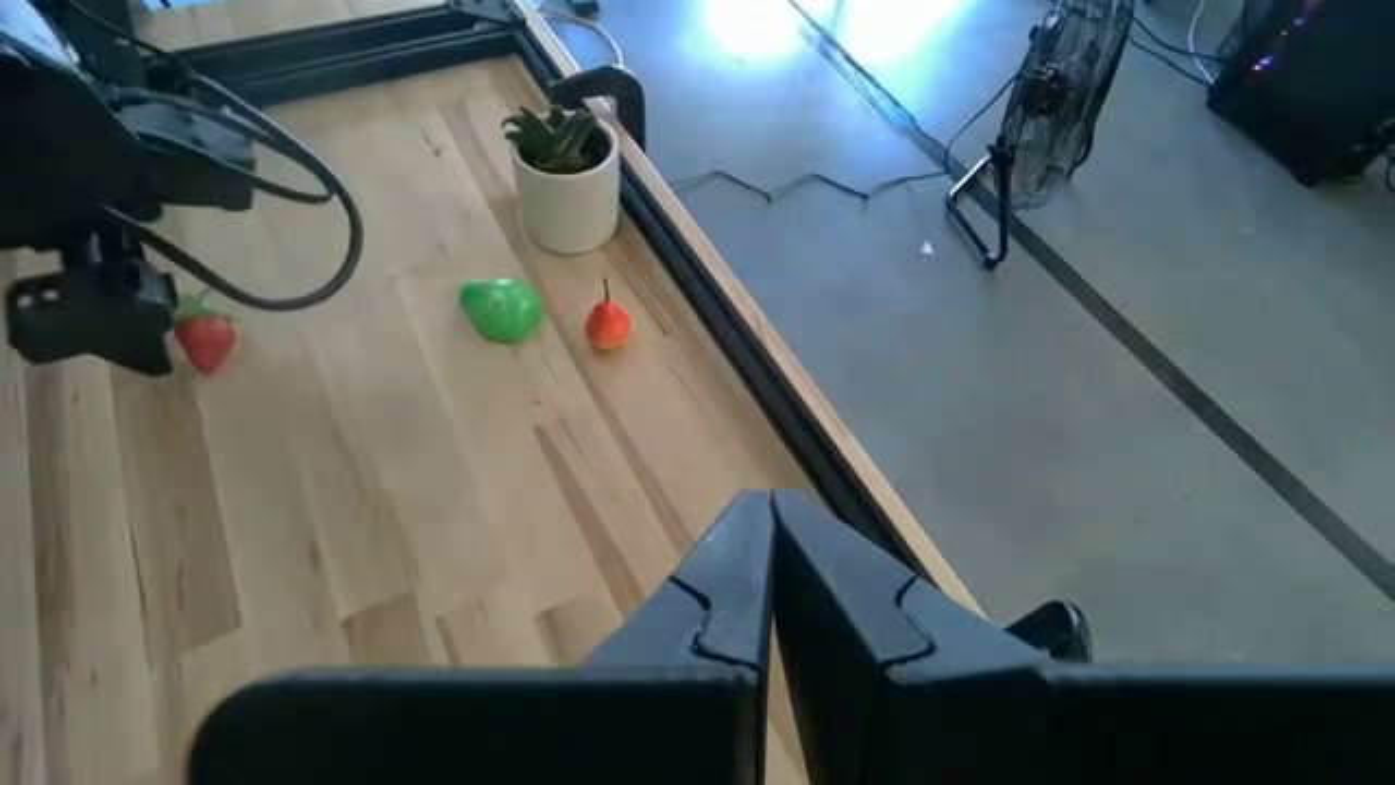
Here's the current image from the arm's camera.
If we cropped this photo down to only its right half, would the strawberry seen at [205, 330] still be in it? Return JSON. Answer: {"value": "no"}
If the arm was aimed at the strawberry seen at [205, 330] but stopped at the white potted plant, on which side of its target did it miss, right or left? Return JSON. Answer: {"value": "right"}
